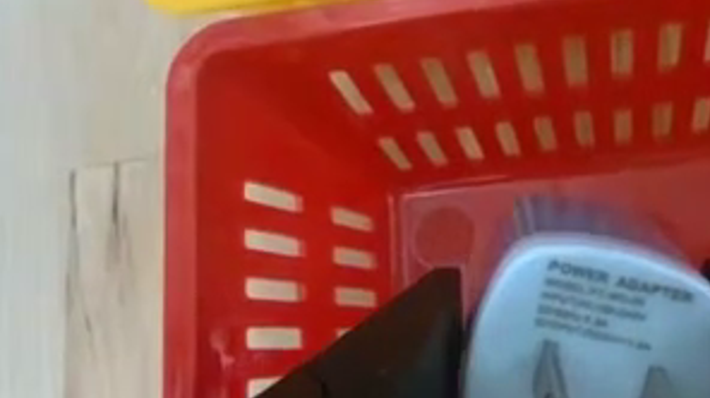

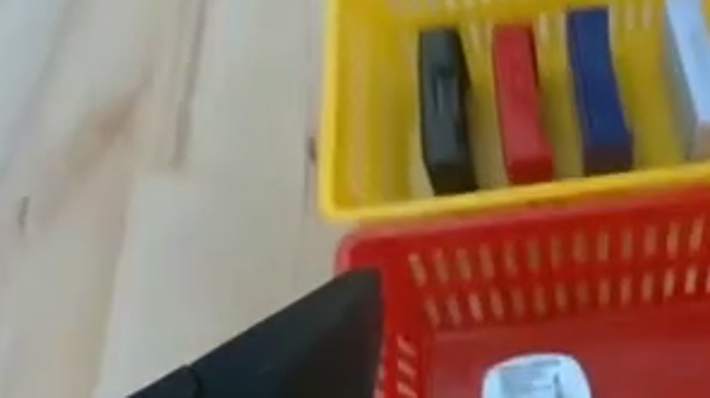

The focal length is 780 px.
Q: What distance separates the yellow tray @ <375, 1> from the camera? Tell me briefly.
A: 29.7 centimeters from the camera.
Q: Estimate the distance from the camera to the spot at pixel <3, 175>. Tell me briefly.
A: 35.7 centimeters.
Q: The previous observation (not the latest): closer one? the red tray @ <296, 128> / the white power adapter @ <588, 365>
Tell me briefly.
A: Going with the white power adapter.
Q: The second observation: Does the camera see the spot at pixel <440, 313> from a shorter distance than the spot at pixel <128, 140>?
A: Yes.
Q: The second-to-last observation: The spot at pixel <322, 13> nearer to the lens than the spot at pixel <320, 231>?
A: Yes.
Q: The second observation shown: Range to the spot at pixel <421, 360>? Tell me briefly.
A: Maybe 25.8 centimeters.
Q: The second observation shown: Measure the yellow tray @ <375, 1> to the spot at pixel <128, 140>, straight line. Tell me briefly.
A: approx 12.5 centimeters
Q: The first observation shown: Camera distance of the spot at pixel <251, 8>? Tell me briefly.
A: About 11.3 centimeters.
